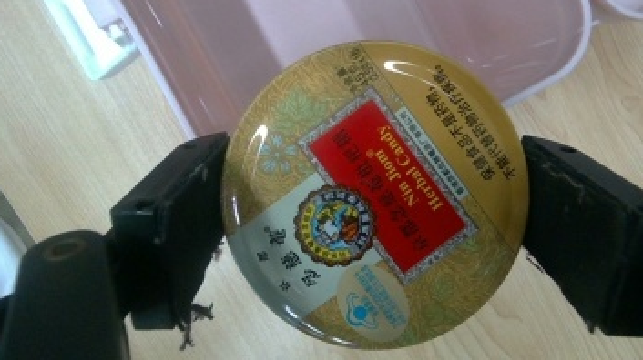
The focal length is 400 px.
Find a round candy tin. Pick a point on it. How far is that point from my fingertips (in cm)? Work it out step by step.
Where the fingertips would meet: pixel (362, 164), depth ≈ 11.2 cm
Round candy tin: pixel (376, 193), depth ≈ 8.3 cm
Ahead = object depth − fingertip depth = 8.3 − 11.2 = -2.9 cm
Right of the fingertips ≈ 0.1 cm
Down from the fingertips ≈ 0.4 cm
Distance = √(ahead² + right² + down²) = √((-2.9)² + 0.1² + 0.4²) = 2.9 cm
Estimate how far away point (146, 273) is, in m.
0.068
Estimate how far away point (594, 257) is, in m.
0.071
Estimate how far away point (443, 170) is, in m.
0.083
